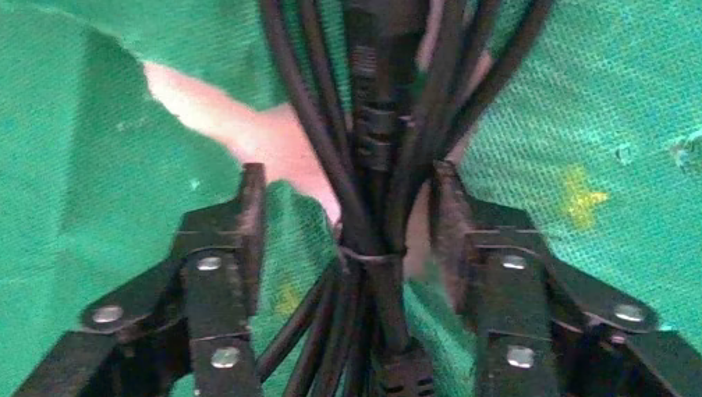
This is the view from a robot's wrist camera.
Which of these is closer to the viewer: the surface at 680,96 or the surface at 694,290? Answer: The surface at 680,96 is closer.
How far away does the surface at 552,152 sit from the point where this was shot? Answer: Roughly 0.18 meters.
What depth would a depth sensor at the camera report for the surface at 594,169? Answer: Depth: 0.18 meters.
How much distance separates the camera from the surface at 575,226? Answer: Somewhere near 0.19 meters.
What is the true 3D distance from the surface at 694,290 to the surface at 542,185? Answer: The distance is about 0.06 meters.
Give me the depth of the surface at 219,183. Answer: Around 0.19 meters.
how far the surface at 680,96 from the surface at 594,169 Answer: It's about 0.03 meters.
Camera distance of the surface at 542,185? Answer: Its depth is about 0.18 meters.
